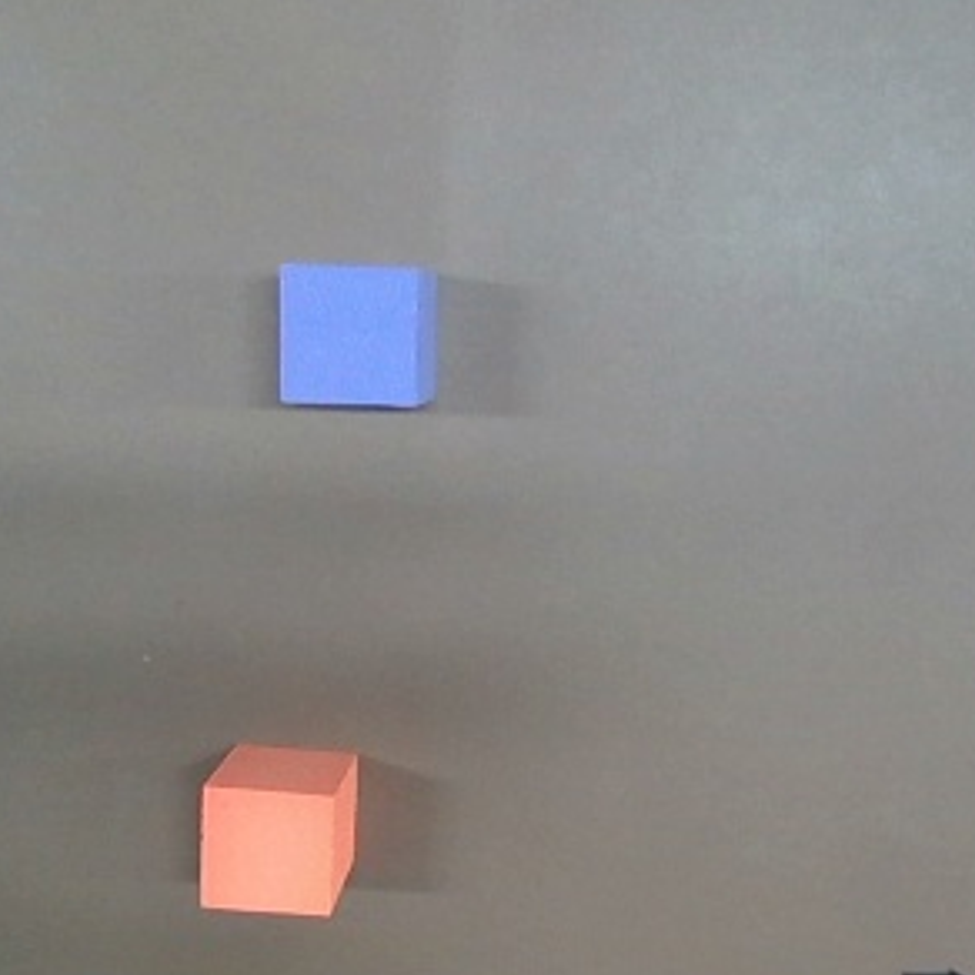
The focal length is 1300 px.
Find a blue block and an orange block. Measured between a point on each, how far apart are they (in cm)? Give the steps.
Blue block: at (355, 325), depth ≈ 55.8 cm
Orange block: at (275, 856), depth ≈ 60.2 cm
Offset in the image plane ≈ 24.5 cm
Depth offset = 60.2 - 55.8 = 4.4 cm
Straight-line distance = sqrt(offset in the image plane^2 + depth offset^2) = sqrt(24.5^2 + 4.4^2) = 24.9 cm
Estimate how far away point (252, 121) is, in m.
0.60
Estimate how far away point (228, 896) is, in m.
0.60
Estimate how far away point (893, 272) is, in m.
0.61
